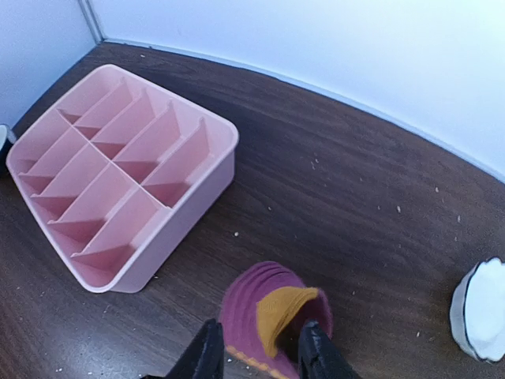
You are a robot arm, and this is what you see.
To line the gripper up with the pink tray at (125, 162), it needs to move 17.1 centimeters to the left.
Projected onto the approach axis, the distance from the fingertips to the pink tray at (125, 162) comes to 23.9 centimeters.
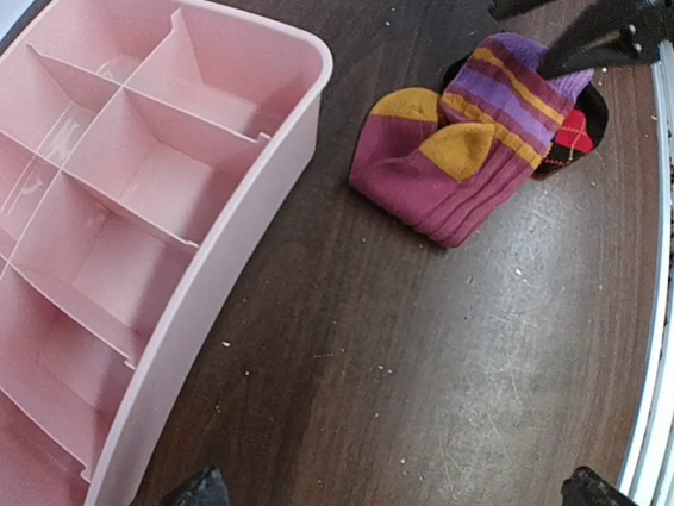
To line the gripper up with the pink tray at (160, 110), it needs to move 13.3 centimeters to the left.
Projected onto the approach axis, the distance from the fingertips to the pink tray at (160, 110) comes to 14.6 centimeters.
